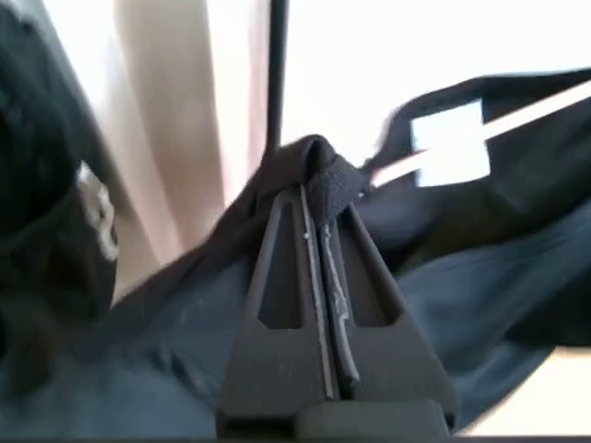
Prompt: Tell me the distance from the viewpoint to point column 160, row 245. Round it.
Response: Point column 160, row 245 sits about 38 inches away.

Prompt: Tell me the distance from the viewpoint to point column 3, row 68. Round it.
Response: Point column 3, row 68 sits about 14 inches away.

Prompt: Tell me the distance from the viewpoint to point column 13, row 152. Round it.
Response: Point column 13, row 152 sits about 15 inches away.

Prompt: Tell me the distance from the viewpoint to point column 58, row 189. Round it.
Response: Point column 58, row 189 sits about 13 inches away.

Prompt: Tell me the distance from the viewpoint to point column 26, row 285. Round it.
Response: Point column 26, row 285 sits about 13 inches away.

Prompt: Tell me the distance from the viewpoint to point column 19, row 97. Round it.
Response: Point column 19, row 97 sits about 14 inches away.

